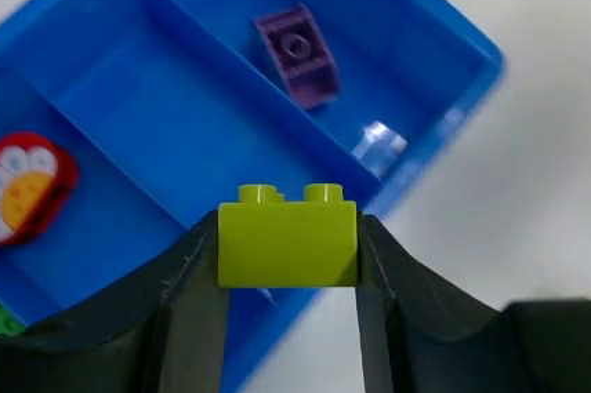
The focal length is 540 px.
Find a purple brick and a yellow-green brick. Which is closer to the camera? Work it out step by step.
Purple brick: pixel (296, 57), depth ≈ 30.6 cm
Yellow-green brick: pixel (286, 236), depth ≈ 12.8 cm
Depths: 12.8 < 30.6
Answer: yellow-green brick
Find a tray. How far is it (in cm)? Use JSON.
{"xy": [428, 11], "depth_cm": 28.4}
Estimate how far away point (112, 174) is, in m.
0.318
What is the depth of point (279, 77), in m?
0.308
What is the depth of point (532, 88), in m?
0.370
